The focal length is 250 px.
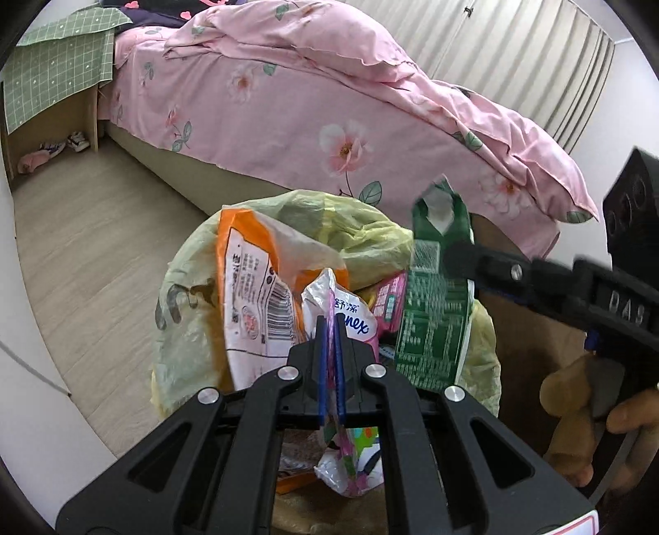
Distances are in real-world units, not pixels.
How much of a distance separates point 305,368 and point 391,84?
467mm

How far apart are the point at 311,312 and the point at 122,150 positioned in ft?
4.55

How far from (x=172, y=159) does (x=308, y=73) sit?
568mm

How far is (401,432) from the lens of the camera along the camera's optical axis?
0.05m

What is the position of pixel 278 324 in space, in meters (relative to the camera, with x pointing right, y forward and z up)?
(-0.024, 0.123, -0.031)

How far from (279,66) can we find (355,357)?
564mm

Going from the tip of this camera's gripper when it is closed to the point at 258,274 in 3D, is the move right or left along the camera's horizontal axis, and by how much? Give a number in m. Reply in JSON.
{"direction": "left", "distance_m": 0.033}

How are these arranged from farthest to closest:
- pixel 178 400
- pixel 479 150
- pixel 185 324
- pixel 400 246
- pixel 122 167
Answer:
pixel 122 167 > pixel 479 150 > pixel 400 246 > pixel 185 324 > pixel 178 400

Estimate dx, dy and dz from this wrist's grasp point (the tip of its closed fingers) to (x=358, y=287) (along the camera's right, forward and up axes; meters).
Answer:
(0.025, 0.067, 0.015)

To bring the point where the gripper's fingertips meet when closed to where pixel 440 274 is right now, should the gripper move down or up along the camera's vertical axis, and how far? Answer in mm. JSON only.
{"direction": "up", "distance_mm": 29}

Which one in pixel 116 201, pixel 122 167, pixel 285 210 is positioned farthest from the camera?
pixel 122 167

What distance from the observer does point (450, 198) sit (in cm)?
11.6

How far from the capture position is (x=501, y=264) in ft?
0.31

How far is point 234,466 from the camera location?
41 mm

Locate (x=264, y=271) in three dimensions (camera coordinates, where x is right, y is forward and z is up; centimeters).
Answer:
(-3.1, 12.5, -0.5)

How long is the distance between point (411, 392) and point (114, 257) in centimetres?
83.8

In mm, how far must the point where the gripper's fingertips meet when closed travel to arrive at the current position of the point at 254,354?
43

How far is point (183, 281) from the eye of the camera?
0.336ft

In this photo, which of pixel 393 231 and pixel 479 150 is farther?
pixel 479 150

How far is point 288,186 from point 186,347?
0.52 meters

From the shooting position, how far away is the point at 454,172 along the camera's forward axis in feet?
1.28

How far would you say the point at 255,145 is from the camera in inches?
21.08

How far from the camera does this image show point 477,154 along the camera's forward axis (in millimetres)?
354

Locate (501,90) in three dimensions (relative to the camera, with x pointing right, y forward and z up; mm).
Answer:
(1411, 1306, 1392)

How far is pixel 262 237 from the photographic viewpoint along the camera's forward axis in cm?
12.8

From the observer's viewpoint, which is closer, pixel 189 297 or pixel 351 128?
pixel 189 297

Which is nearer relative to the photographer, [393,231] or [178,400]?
[178,400]
